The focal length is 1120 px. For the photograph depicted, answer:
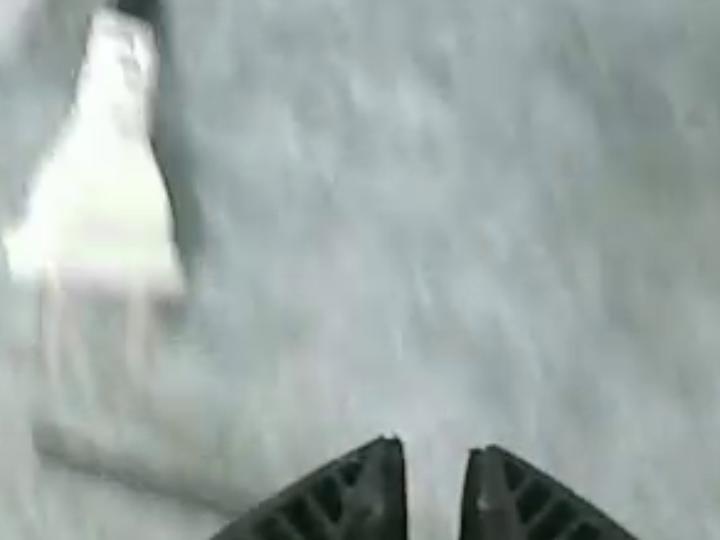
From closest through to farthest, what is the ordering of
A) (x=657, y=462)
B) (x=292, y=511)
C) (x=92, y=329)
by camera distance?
1. (x=292, y=511)
2. (x=657, y=462)
3. (x=92, y=329)

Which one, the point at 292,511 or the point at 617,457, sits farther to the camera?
the point at 617,457

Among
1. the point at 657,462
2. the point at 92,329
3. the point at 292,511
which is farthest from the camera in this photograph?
the point at 92,329

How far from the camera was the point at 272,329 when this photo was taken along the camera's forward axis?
0.662 ft

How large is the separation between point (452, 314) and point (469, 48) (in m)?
0.05

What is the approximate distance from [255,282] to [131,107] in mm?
37

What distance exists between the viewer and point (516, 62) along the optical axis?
7.47 inches

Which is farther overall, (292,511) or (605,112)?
(605,112)

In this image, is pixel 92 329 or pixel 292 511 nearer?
pixel 292 511

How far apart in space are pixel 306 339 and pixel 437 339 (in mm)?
24

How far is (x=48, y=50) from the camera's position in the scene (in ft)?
0.69

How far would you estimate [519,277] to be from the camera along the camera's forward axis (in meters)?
0.19

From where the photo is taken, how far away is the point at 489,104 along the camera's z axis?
0.628ft

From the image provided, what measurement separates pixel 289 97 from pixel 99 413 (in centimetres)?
6.8

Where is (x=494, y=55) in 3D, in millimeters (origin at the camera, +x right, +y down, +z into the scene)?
(23, -37, 191)

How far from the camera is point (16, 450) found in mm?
215

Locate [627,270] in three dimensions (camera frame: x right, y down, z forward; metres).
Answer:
(0.045, 0.000, 0.185)

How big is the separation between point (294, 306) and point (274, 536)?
0.09 metres

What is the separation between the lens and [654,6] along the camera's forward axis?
184mm

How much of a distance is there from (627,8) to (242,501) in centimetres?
10.9

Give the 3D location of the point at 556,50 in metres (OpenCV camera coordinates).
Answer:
(0.033, -0.037, 0.188)

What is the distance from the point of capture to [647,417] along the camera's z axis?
0.18 meters

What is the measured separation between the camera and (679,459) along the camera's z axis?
183mm
